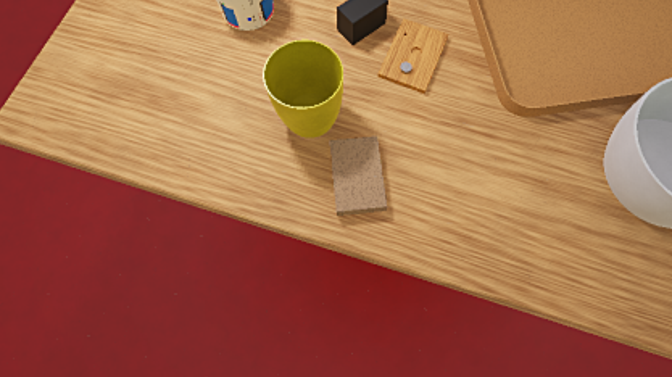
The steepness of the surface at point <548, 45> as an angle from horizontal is 0°.
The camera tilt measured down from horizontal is 72°.
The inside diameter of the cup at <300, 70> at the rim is 0.086 m.
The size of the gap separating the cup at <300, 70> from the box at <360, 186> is 0.014 m.
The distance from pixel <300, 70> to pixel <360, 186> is 0.163 m.
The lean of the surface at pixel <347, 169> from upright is 90°.
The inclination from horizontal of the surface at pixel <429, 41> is 1°.
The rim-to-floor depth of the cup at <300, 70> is 0.099 m.
